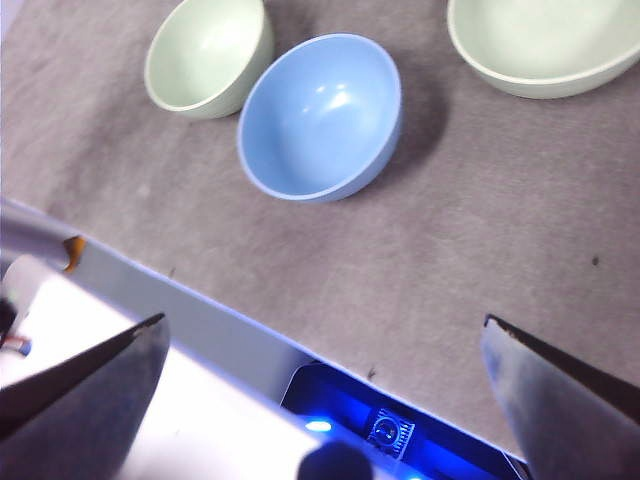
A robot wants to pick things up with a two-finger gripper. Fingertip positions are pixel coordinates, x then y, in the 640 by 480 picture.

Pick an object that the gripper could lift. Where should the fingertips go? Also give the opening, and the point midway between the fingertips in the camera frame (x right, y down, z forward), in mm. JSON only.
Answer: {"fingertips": [[270, 229], [305, 155]], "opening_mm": 67, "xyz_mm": [-33, -38, 368]}

